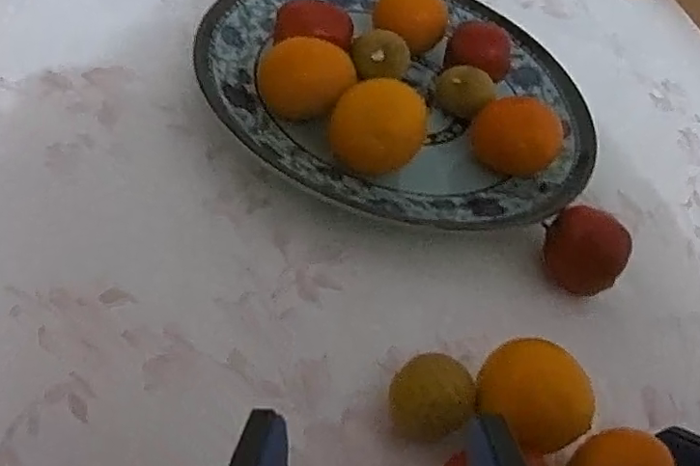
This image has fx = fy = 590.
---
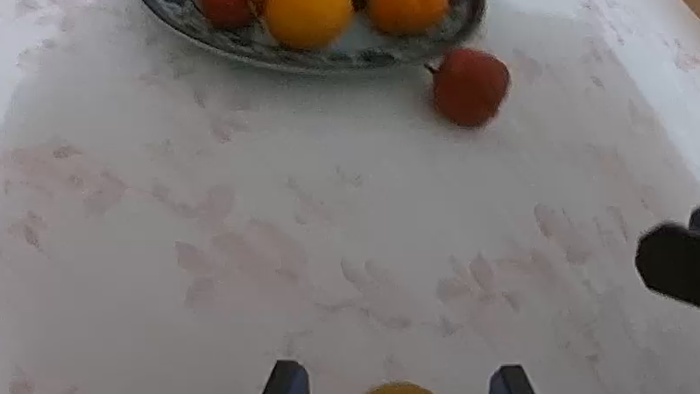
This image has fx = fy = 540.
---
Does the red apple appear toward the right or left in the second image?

Right.

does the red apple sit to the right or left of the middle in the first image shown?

Right.

